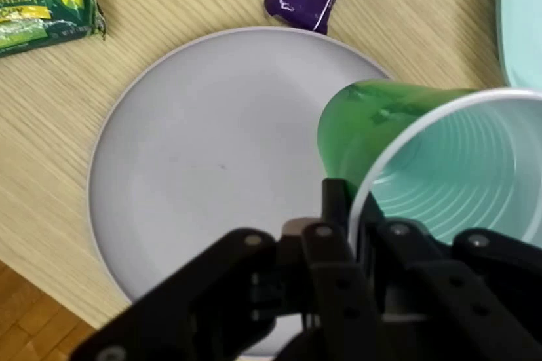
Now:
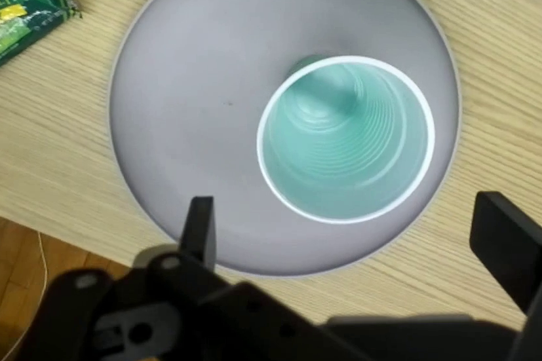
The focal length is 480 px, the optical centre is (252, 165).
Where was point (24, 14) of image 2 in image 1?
[47, 18]
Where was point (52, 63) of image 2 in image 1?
[54, 72]
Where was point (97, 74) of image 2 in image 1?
[98, 97]
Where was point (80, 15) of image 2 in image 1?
[104, 37]
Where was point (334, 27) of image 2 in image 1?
hidden
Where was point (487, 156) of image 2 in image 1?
hidden
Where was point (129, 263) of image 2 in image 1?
[59, 297]
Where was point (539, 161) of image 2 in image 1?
hidden
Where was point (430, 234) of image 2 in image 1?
hidden
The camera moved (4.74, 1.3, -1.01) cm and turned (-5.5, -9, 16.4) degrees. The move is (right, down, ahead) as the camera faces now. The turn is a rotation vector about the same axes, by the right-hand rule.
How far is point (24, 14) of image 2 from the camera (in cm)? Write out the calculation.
Same point in image 1: (47, 18)
Lens distortion: small
Without the rotation = (47, 18) rotated by (5.5, 9, -16.4) degrees = (88, 29)
Parallax in x = 88 - 24 = 64 px
Pixels from centre = 88 - 252 = -164 px
Depth = (focal length × move right - pixels from centre × move ahead) / parallax = (480 × 4.74 - (-164) × (-1.01)) / 64 = (2275.2 - 165.64) / 64 = 2109.56 / 64 = 33.0 cm
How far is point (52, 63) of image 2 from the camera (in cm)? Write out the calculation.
Same point in image 1: (54, 72)
Lens distortion: small
Without the rotation = (54, 72) rotated by (5.5, 9, -16.4) degrees = (111, 78)
Parallax in x = 111 - 52 = 59 px
Pixels from centre = 111 - 252 = -141 px
Depth = (focal length × move right - pixels from centre × move ahead) / parallax = (480 × 4.74 - (-141) × (-1.01)) / 59 = (2275.2 - 142.41) / 59 = 2132.79 / 59 = 36.1 cm
